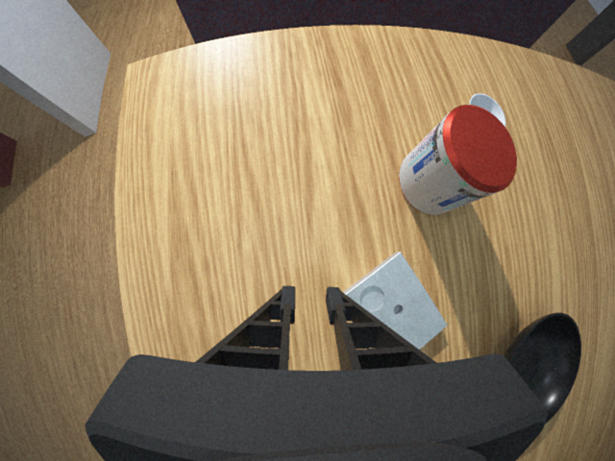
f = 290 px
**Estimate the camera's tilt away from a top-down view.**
7 deg

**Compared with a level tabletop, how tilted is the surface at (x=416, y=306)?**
0 deg

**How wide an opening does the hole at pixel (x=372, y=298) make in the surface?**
0.025 m

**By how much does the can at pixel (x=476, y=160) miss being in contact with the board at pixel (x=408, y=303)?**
0.051 m

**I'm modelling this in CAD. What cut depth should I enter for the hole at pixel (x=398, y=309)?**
0.010 m

